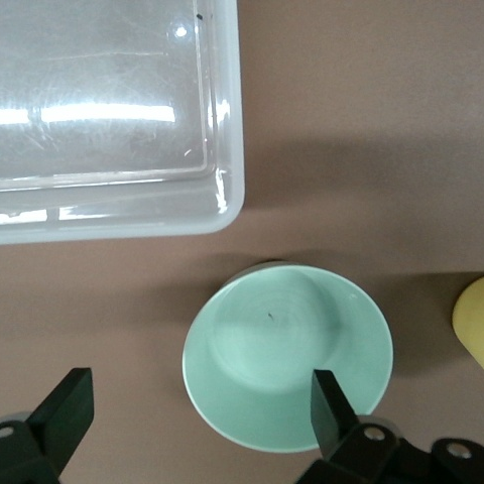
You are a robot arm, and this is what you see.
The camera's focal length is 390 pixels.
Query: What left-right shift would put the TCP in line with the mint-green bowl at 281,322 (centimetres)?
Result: right 4.7 cm
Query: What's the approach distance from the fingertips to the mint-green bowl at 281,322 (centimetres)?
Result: 9.7 cm
